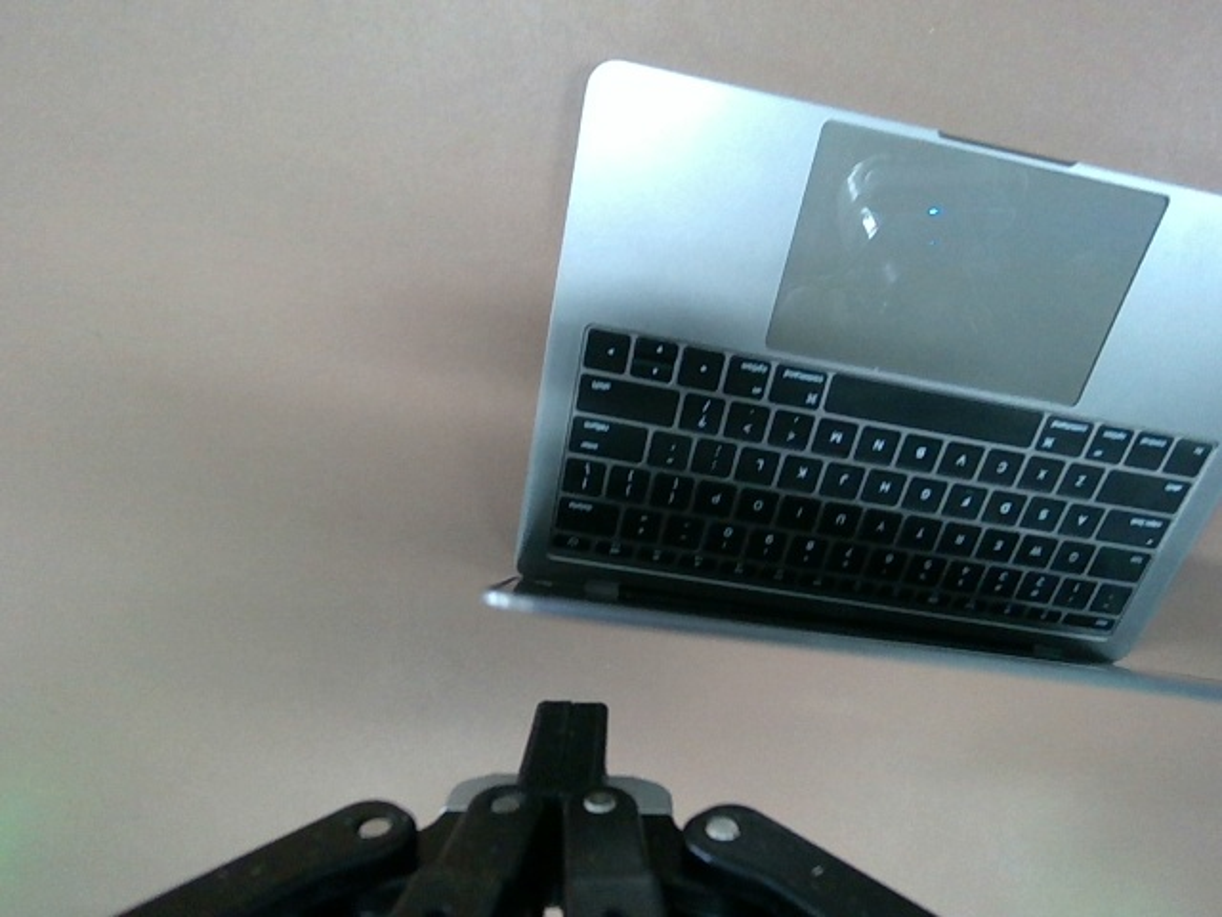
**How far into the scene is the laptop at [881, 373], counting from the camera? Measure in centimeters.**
29.7 centimeters, roughly.

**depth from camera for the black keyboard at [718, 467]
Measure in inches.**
Its depth is about 12.3 inches.

